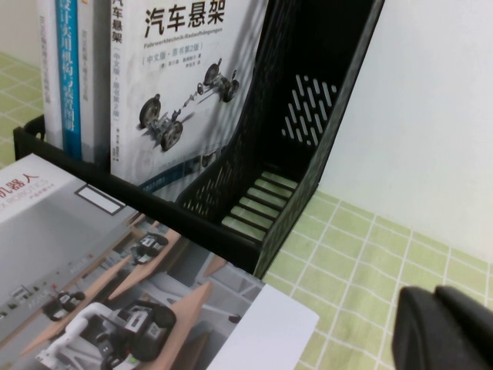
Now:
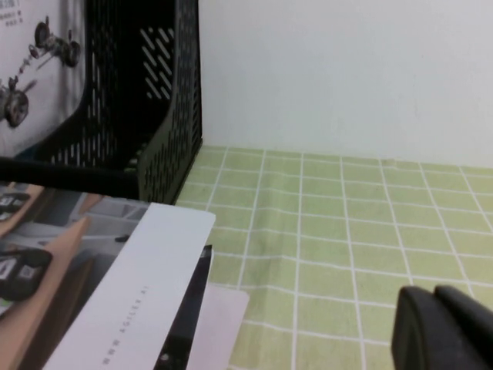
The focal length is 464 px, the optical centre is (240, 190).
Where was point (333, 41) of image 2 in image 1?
[485, 142]
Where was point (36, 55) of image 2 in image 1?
[201, 92]
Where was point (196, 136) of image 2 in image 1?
[314, 183]
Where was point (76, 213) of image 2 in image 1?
[202, 275]
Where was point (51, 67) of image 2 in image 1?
[209, 101]
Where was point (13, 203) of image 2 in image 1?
[153, 246]
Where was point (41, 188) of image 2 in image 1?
[178, 236]
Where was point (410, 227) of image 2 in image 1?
out of view
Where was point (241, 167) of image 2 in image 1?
[347, 229]
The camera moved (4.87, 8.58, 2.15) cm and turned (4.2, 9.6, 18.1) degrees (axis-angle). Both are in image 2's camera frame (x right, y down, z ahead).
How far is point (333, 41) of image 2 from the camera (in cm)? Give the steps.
In image 1: (485, 142)
Lens distortion: small
Corrected for the turn = (485, 142) rotated by (-4.2, -9.6, -18.1) degrees = (373, 121)
Parallax in y = 121 - 41 = 80 px
Pixels from centre = 121 - 190 = -69 px
Depth = (focal length · move down - pixels from centre · move ahead) / parallax = (464 · 8.58 - (-69) · 2.15) / 80 = (3981.12 - (-148.35)) / 80 = 4129.47 / 80 = 51.6 cm
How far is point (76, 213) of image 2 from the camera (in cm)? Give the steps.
In image 1: (202, 275)
Lens distortion: small
Corrected for the turn = (202, 275) rotated by (-4.2, -9.6, -18.1) degrees = (157, 333)
Parallax in y = 333 - 213 = 120 px
Pixels from centre = 333 - 190 = 143 px
Depth = (focal length · move down - pixels from centre · move ahead) / parallax = (464 · 8.58 - 143 · 2.15) / 120 = (3981.12 - 307.45) / 120 = 3673.67 / 120 = 30.6 cm
